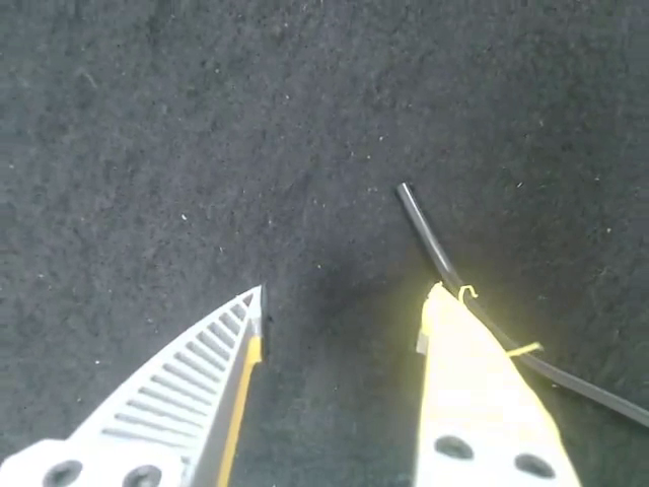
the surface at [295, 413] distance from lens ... 154 millimeters
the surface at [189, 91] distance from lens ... 146 millimeters
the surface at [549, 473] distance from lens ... 72 millimeters
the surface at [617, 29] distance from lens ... 152 millimeters
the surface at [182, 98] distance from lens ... 146 millimeters
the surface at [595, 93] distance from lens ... 153 millimeters
